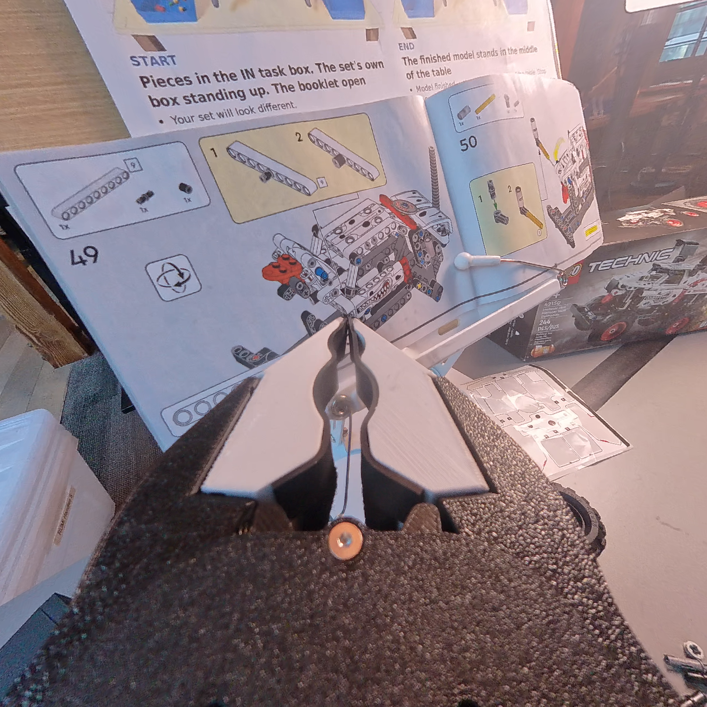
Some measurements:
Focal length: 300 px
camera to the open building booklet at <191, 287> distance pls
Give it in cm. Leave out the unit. 12.5
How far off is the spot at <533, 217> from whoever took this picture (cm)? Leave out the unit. 19.6
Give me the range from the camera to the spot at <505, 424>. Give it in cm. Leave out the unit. 31.1
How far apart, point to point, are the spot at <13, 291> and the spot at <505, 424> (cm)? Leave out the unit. 234.0
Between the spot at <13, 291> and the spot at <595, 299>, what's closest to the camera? spot at <595, 299>
